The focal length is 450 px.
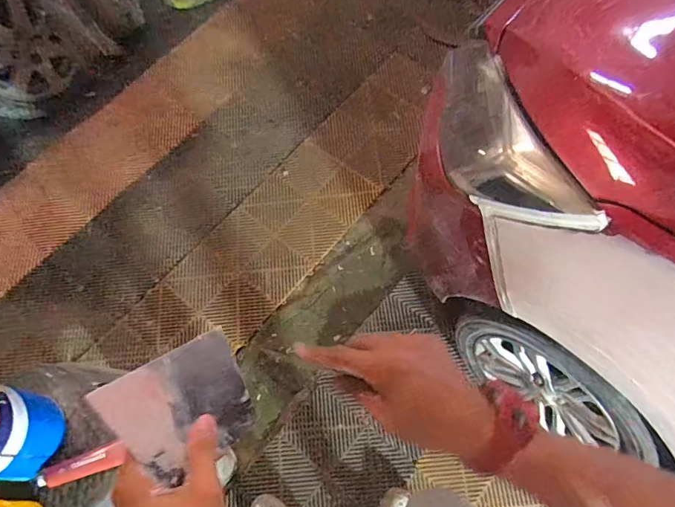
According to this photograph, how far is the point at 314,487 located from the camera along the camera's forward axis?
135.9 cm

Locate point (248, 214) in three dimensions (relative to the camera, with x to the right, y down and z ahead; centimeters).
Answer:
(-34.6, -14.8, 177.5)

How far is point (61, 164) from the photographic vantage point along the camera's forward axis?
1946 millimetres

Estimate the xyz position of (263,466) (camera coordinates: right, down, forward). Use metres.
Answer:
(-0.238, 0.683, 1.412)

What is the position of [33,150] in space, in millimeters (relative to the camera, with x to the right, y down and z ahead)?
(-1292, -433, 1967)

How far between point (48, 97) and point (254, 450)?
1.655 m

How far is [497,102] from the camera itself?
0.902m

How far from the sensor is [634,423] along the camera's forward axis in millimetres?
909

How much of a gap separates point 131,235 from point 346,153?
3.002 feet

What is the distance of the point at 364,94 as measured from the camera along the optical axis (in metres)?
1.990

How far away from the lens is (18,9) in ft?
5.612

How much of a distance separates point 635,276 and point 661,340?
117mm

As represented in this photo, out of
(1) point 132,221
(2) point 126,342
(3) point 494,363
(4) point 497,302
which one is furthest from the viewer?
(1) point 132,221

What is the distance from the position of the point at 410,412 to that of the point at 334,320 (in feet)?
4.046

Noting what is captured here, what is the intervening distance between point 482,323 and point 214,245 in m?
1.033

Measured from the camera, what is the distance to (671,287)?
0.684 meters

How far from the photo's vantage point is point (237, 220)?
1.766 metres

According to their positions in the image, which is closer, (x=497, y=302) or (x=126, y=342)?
(x=497, y=302)

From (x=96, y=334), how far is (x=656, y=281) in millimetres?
1654

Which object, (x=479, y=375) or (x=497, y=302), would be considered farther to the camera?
(x=479, y=375)

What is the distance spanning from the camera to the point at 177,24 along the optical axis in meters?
2.338

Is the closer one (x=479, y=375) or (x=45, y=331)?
(x=479, y=375)

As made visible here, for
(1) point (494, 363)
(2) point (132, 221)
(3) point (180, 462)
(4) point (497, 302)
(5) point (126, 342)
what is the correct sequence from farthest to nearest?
(2) point (132, 221) → (5) point (126, 342) → (1) point (494, 363) → (4) point (497, 302) → (3) point (180, 462)
